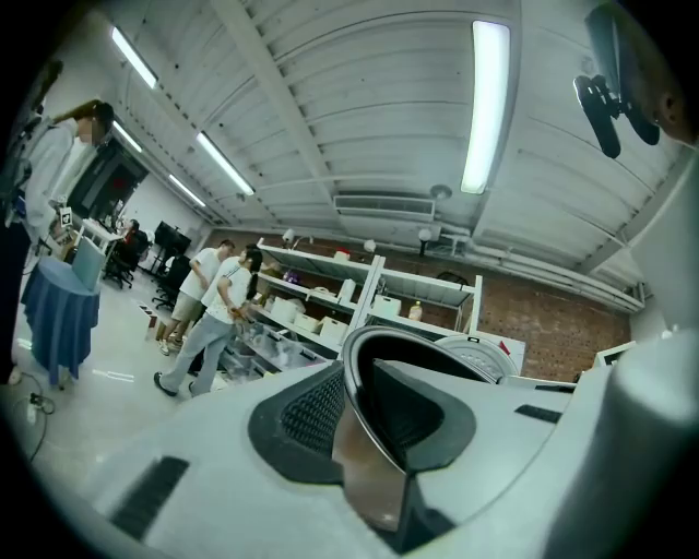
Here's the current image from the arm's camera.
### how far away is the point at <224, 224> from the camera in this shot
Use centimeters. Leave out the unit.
408.6

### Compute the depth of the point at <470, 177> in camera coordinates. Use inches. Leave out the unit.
39.1

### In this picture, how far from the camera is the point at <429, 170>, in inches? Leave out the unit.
56.2

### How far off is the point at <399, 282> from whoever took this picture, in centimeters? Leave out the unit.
168.1

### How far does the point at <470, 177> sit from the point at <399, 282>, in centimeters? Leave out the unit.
114.2

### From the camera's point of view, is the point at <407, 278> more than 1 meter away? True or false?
true

